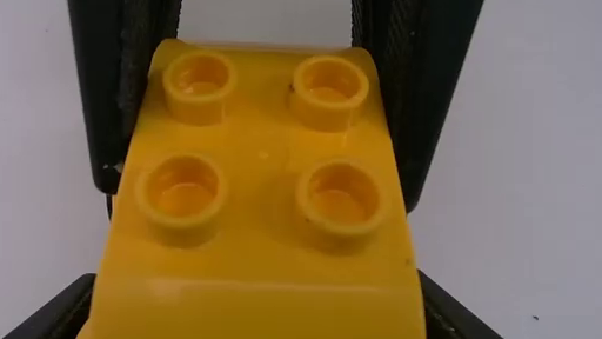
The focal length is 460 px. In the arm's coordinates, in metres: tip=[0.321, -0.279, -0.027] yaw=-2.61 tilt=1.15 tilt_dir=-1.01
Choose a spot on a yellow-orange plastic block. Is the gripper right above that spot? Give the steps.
Yellow-orange plastic block: at (256, 286)
Where the gripper would land: (249, 298)
Error right in the image ≈ 0.005 m
Error up in the image ≈ -0.016 m, after correcting for the viewing angle (in raw pixels, the point is above the landing spot)
Image right, in the arm's axes = (cos(yaw), sin(yaw)) = (cos(-2.61), sin(-2.61)) = (-0.862, -0.507)
Image up, in the arm's axes = (-sin(yaw), cos(yaw)) = (0.507, -0.862)
Move = error right × image right + error up × image up = 0.005 × (-0.862, -0.507) + (-0.016) × (0.507, -0.862) = (-0.012, 0.011) m
New position = tip + move = (0.321, -0.279) + (-0.012, 0.011) = (0.309, -0.268) m
Distance to move = √((-0.012)² + 0.011²) = 0.016 m
Lined up (within 0.02 m)? 0.016 < 0.02, so yes
